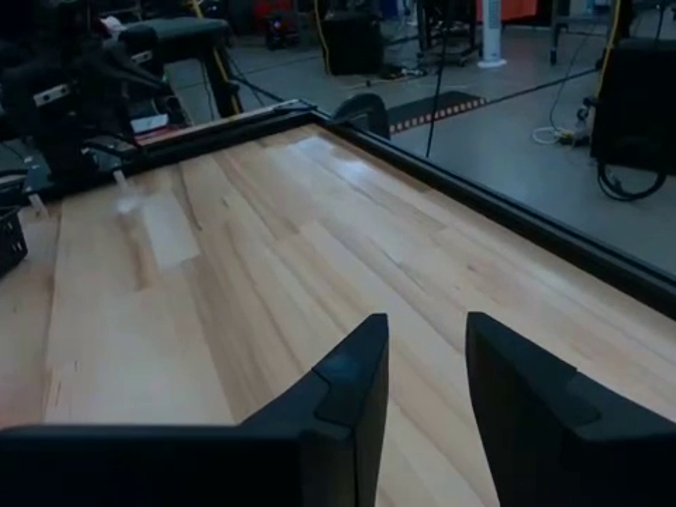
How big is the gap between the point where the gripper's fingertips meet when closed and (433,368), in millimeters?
197

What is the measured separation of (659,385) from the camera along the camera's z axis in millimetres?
248

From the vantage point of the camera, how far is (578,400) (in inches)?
2.47

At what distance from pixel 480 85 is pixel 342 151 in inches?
138.89

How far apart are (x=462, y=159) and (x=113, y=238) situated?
7.689ft

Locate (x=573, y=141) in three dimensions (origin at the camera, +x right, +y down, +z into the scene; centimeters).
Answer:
(136.4, -64.9, 254.4)

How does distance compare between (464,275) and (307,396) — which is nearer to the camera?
(307,396)

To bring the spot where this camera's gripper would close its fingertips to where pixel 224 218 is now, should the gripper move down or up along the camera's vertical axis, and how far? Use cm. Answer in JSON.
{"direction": "up", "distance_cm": 5.8}

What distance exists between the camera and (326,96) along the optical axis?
387.9cm

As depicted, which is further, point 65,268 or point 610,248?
point 65,268

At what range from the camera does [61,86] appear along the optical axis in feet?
1.984

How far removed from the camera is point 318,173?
1.981 feet

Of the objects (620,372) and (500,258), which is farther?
(500,258)

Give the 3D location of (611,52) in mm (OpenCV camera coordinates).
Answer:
(1231, -905, 1955)

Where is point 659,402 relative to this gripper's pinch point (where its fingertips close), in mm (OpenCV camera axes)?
(159, 64, 131)

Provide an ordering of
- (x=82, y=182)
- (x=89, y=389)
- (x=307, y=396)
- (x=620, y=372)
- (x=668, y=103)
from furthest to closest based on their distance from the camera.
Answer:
(x=668, y=103), (x=82, y=182), (x=89, y=389), (x=620, y=372), (x=307, y=396)

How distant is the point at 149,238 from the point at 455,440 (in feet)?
1.330

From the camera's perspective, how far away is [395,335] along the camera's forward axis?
32.5 centimetres

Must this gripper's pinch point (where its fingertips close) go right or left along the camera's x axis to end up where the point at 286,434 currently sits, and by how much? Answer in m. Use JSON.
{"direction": "left", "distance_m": 0.025}

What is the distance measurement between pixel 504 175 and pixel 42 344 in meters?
2.305

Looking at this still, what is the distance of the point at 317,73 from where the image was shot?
4.647 m

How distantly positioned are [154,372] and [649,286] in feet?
1.172

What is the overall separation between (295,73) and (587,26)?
2.954 m

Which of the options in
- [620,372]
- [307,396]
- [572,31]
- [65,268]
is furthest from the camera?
[572,31]

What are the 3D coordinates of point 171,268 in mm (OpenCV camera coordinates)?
(-160, 14, 463)

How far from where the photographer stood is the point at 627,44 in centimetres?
192.8

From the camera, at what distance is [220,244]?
485 millimetres
